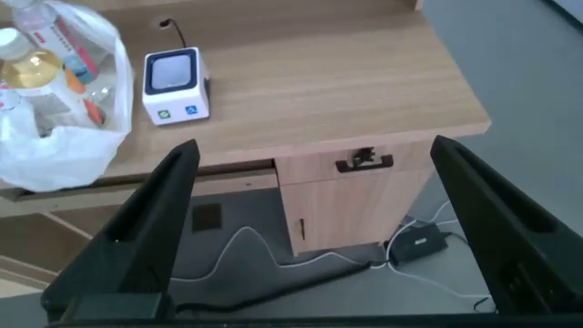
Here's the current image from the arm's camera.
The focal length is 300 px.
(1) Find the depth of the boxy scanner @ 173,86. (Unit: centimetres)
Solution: Maybe 45.8 cm.
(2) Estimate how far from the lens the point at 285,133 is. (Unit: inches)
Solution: Roughly 18.9 in from the viewpoint.
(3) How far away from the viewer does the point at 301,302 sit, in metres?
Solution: I'd say 1.046 m.
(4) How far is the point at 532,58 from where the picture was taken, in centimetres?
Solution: Its depth is about 166.6 cm.
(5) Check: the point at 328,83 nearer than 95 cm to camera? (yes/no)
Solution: yes
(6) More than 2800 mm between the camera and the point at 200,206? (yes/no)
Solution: no
